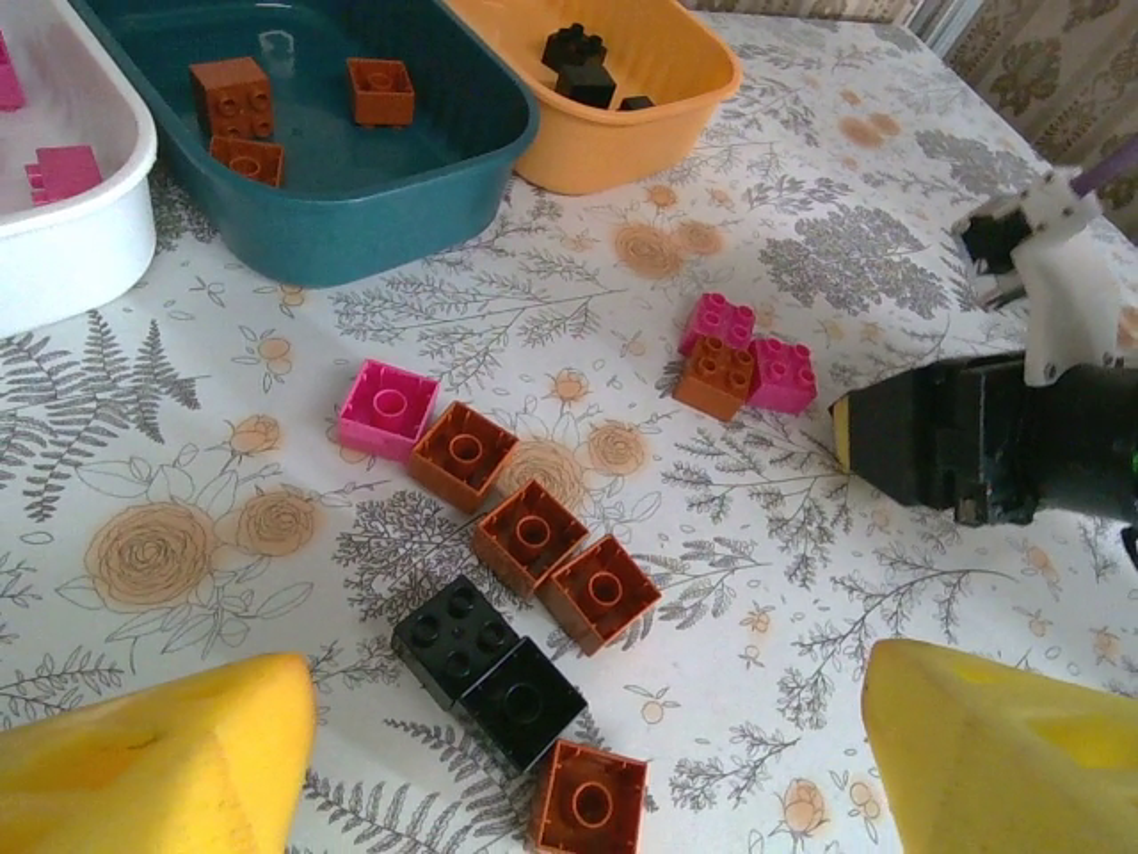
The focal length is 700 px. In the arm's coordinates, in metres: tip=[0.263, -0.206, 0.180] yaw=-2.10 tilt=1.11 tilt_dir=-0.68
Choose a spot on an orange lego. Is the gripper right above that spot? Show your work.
Orange lego: pixel (232, 88)
Spot straight below the gripper: (440, 828)
Offset right in the picture ≈ -0.141 m
Offset up in the picture ≈ 0.303 m
Picture right, in the arm's axes = (cos(yaw), sin(yaw)) = (cos(-2.10), sin(-2.10)) = (-0.505, -0.863)
Picture up, in the arm's axes = (-sin(yaw), cos(yaw)) = (0.863, -0.505)
Move = offset right × picture right + offset up × picture up = -0.141 × (-0.505, -0.863) + 0.303 × (0.863, -0.505) = (0.333, -0.031) m
Target = tip + move = (0.263, -0.206) + (0.333, -0.031) = (0.596, -0.237) m
Distance to move = √(0.333² + (-0.031)²) = 0.334 m
Lined up (within 0.02 m)? 0.334 ≥ 0.02, so no
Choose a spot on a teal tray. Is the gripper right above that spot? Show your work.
Teal tray: pixel (374, 200)
Spot straight below the gripper: (440, 828)
Offset right in the picture ≈ -0.059 m
Offset up in the picture ≈ 0.209 m
Picture right, in the arm's axes = (cos(yaw), sin(yaw)) = (cos(-2.10), sin(-2.10)) = (-0.505, -0.863)
Picture up, in the arm's axes = (-sin(yaw), cos(yaw)) = (0.863, -0.505)
Move = offset right × picture right + offset up × picture up = -0.059 × (-0.505, -0.863) + 0.209 × (0.863, -0.505) = (0.210, -0.055) m
Target = tip + move = (0.263, -0.206) + (0.210, -0.055) = (0.473, -0.261) m
Distance to move = √(0.210² + (-0.055)²) = 0.217 m
Lined up (within 0.02 m)? 0.217 ≥ 0.02, so no
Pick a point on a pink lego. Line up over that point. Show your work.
Pink lego: pixel (388, 408)
Spot straight below the gripper: (440, 828)
Offset right in the picture ≈ -0.040 m
Offset up in the picture ≈ 0.147 m
Picture right, in the arm's axes = (cos(yaw), sin(yaw)) = (cos(-2.10), sin(-2.10)) = (-0.505, -0.863)
Picture up, in the arm's axes = (-sin(yaw), cos(yaw)) = (0.863, -0.505)
Move = offset right × picture right + offset up × picture up = -0.040 × (-0.505, -0.863) + 0.147 × (0.863, -0.505) = (0.147, -0.040) m
Target = tip + move = (0.263, -0.206) + (0.147, -0.040) = (0.410, -0.246) m
Distance to move = √(0.147² + (-0.040)²) = 0.152 m
Lined up before the move (within 0.02 m)? 0.152 ≥ 0.02, so no
